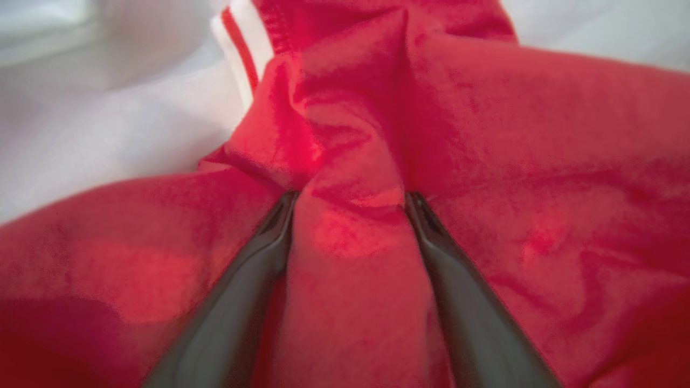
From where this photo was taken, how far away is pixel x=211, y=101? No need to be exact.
9 centimeters

